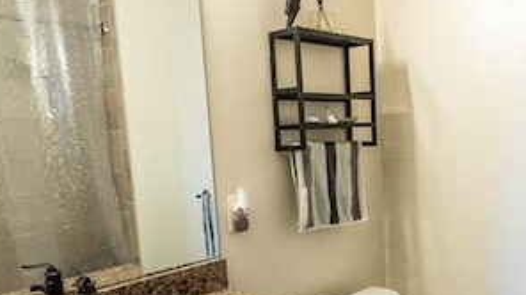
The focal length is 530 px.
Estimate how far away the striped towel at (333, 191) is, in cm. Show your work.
Edges: (323, 141), (332, 227)
Actual size ≈ 30.3 cm
Size in pixels = √((332 - 323)² + (227 - 141)²) = 86 px
Distance = focal length · actual size / size in pixels = 530 · 30.3 / 86 = 186.7 cm
